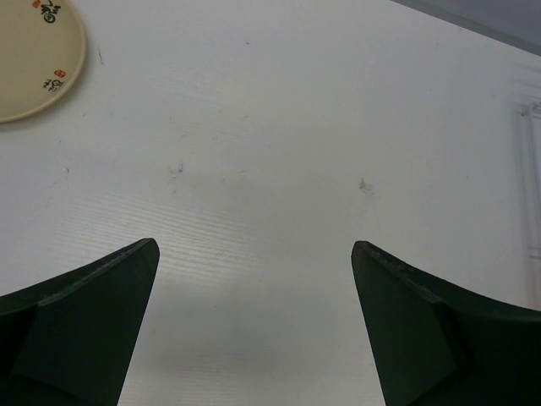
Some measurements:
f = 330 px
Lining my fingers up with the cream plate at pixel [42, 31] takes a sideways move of 8 inches left.
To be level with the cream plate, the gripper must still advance 9 inches.
